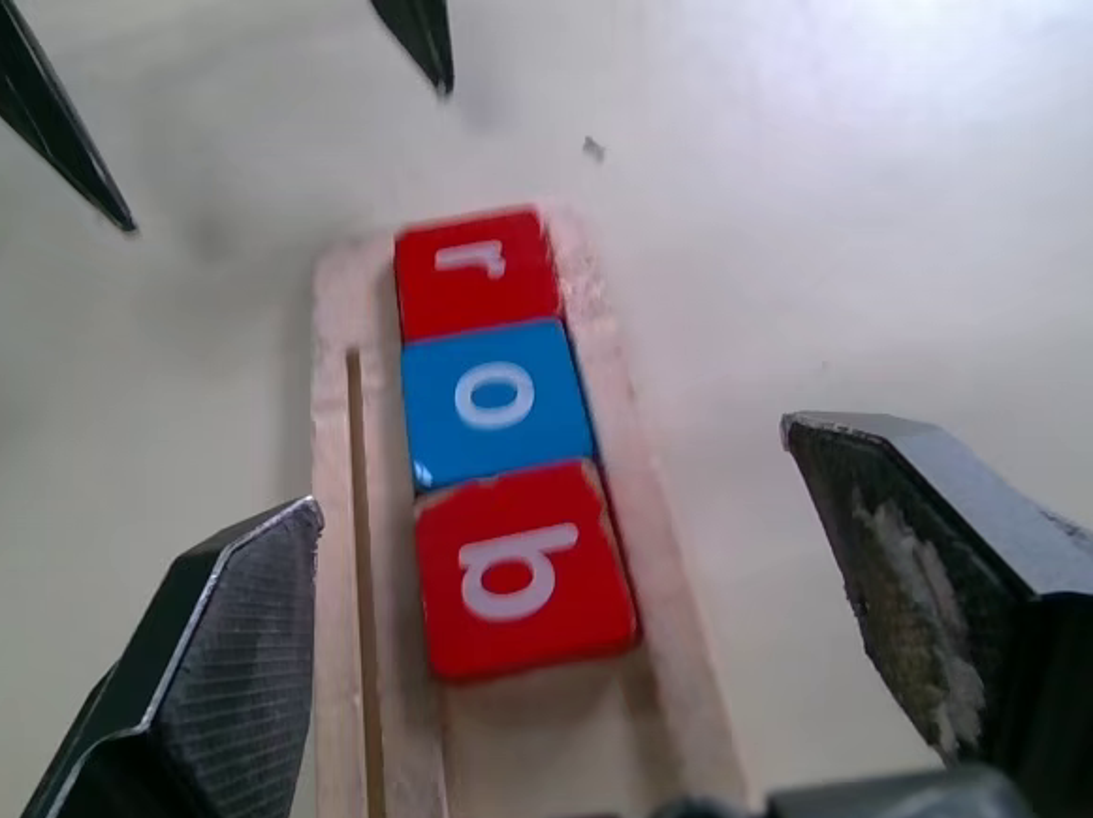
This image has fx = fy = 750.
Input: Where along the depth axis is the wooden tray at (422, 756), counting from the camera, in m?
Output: Around 0.108 meters.
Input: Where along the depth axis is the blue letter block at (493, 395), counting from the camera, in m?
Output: Around 0.134 meters.
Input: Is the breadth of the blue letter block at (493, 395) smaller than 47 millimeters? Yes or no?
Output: yes
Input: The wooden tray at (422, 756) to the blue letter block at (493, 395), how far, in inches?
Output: 2.4 inches or so.
